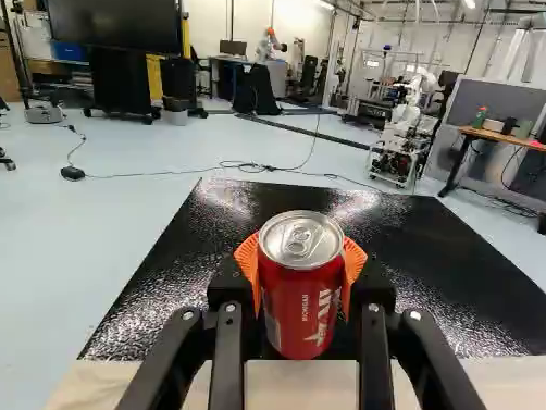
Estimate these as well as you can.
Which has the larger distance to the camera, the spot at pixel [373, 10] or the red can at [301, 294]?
the spot at pixel [373, 10]
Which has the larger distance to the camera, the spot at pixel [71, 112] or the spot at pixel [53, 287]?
the spot at pixel [71, 112]
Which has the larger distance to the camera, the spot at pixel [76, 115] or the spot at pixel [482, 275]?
the spot at pixel [76, 115]
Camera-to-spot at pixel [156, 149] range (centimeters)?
301 cm
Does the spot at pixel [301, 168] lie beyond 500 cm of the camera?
nope
